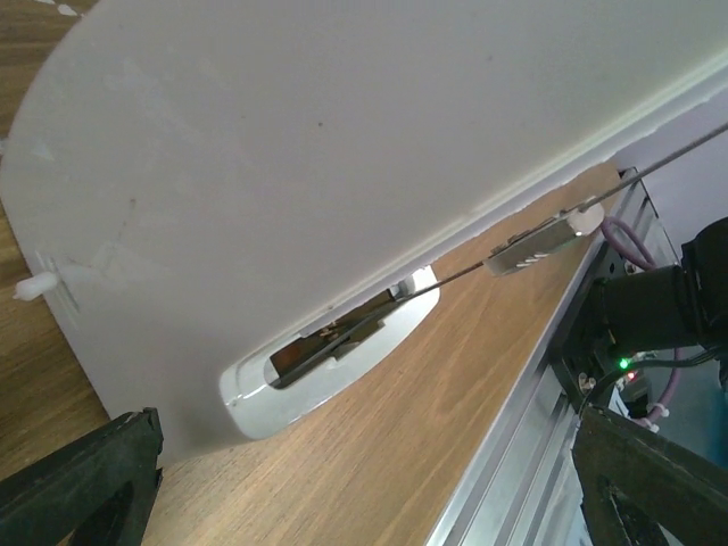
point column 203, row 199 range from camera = 0.081 meters.
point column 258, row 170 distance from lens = 0.075 meters.
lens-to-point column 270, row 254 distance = 0.077 meters.
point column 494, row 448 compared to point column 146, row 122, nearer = Point column 146, row 122.
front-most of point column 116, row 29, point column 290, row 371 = Point column 116, row 29.
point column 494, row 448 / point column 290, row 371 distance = 0.178 meters.
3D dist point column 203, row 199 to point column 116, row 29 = 0.034 meters.
